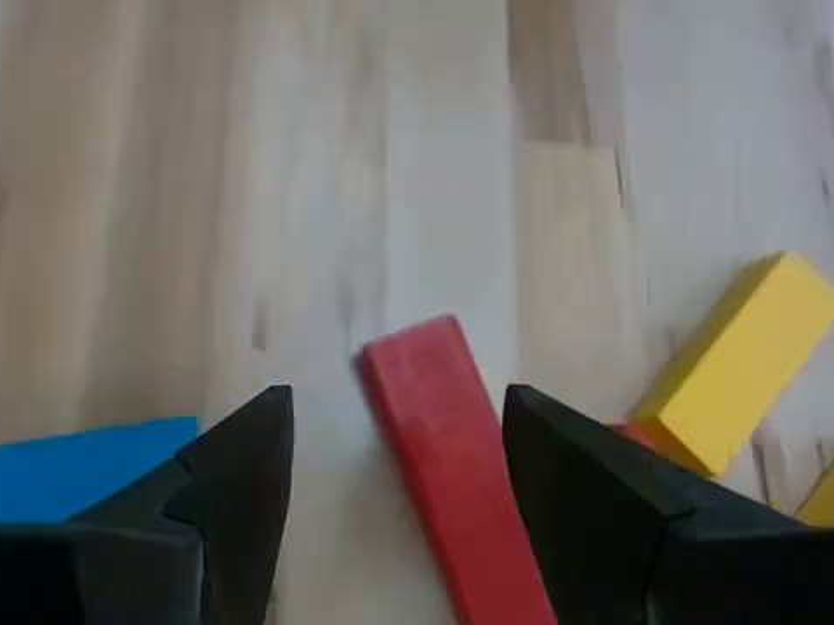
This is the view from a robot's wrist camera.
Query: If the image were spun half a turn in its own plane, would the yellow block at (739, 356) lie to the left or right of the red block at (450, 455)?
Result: Left.
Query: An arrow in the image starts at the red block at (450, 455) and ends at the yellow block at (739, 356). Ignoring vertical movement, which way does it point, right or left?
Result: Right.
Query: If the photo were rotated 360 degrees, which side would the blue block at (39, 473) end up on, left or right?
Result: Left.
